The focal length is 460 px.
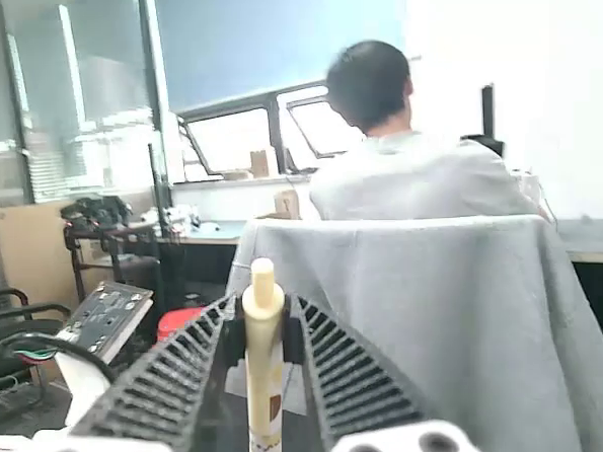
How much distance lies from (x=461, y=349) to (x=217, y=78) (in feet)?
8.602

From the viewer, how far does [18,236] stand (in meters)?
2.273

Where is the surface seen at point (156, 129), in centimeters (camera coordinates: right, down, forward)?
(-101.3, -67.7, 319.8)

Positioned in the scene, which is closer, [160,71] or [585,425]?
[585,425]

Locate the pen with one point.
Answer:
[262,363]

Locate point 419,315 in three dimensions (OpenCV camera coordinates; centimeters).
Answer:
(18.0, 13.8, 70.9)

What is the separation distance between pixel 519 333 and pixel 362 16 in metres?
2.053

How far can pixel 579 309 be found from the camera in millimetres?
666

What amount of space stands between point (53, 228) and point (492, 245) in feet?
7.647

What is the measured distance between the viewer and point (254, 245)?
0.771m

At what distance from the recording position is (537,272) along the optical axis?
66.3 cm

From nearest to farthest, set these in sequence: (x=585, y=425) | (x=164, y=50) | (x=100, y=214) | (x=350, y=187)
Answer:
(x=585, y=425) → (x=350, y=187) → (x=100, y=214) → (x=164, y=50)

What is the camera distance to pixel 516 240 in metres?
0.661

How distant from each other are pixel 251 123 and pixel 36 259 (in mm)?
1407

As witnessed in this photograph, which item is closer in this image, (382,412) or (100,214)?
(382,412)

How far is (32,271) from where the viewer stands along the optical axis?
230.9 cm

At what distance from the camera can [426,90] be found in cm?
221.7

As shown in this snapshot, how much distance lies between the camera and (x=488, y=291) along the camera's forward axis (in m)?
0.685
